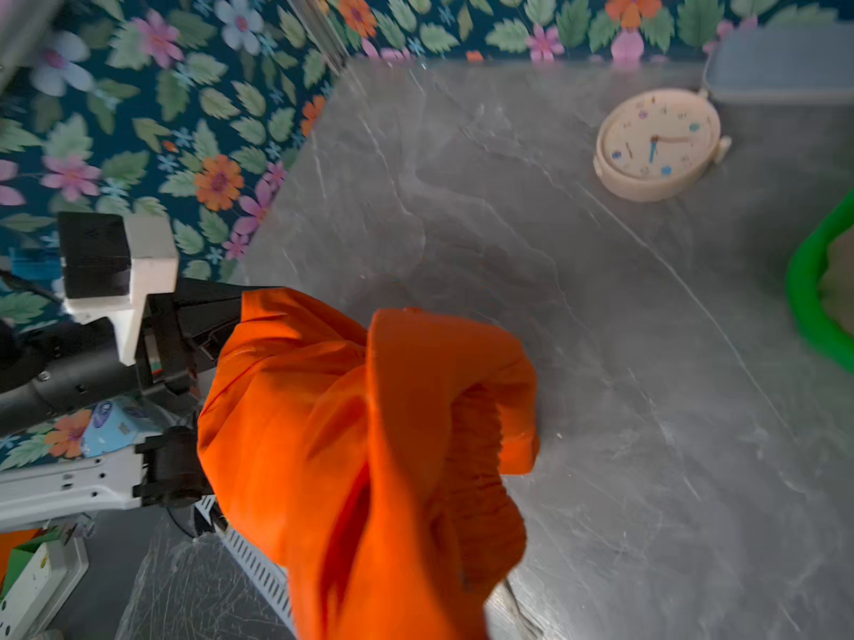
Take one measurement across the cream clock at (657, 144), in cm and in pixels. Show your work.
Physical span ≈ 13.1 cm
Opposite edges: (634, 97), (680, 190)
Apparent span = √((680 - 634)² + (190 - 97)²) = 104 px
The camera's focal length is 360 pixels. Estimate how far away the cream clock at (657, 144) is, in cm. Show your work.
Distance from the camera = focal length × physical span / apparent span = 360 × 13.1 / 104 = 45.3 cm
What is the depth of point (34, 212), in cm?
53.2
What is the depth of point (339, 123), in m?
0.735
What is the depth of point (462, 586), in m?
0.069
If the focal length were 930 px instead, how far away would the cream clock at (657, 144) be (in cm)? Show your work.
Distance from the camera = focal length × physical span / apparent span = 930 × 13.1 / 104 = 117.1 cm
